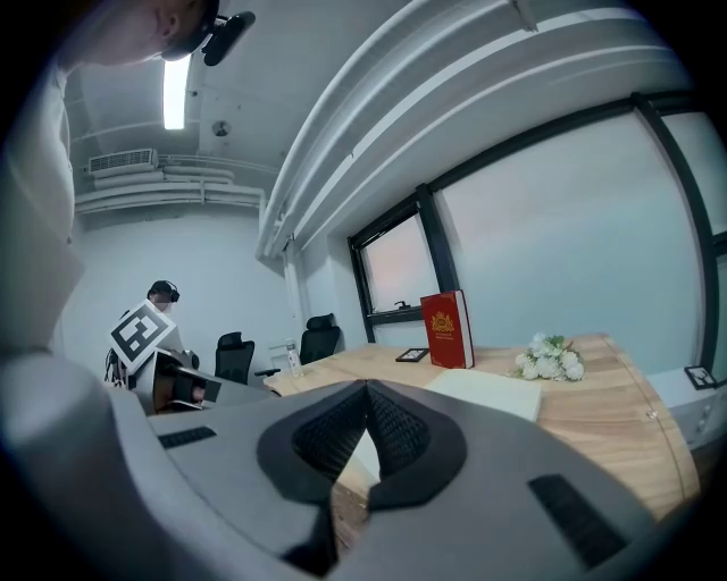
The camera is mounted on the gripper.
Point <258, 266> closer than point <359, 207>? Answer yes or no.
no
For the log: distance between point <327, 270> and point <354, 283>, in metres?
~0.30m
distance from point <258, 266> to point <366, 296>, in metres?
~1.57m
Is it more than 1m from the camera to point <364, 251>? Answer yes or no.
yes
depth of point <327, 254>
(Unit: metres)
~1.62m
